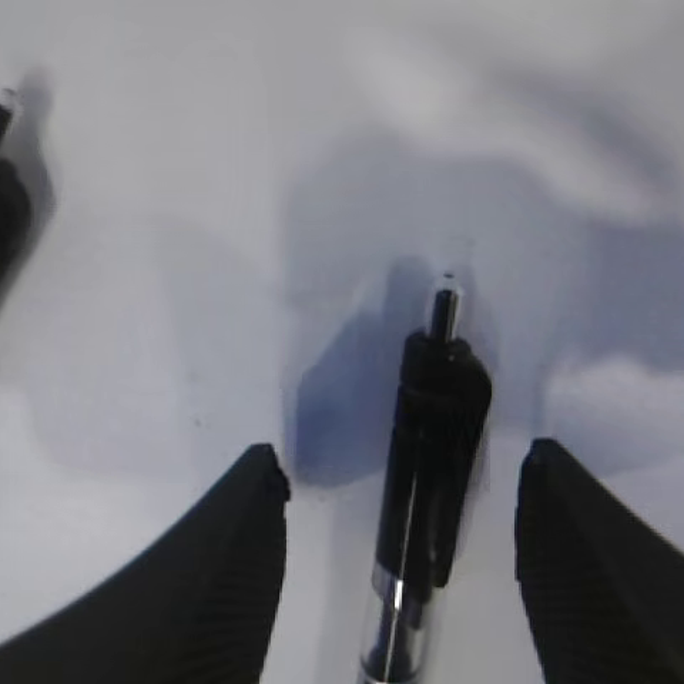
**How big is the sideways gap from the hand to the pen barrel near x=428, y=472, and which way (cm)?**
right by 0.6 cm

